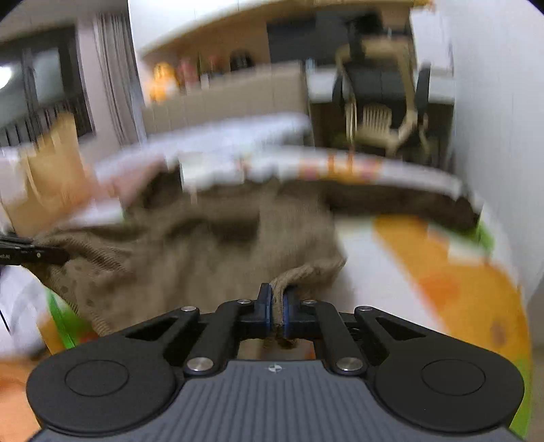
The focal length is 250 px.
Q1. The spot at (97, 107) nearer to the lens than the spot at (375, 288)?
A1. No.

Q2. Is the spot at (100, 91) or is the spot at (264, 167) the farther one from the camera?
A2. The spot at (100, 91).

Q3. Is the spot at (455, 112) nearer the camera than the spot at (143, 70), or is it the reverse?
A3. The spot at (455, 112).

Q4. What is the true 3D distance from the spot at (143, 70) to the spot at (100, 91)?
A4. About 0.80 m.

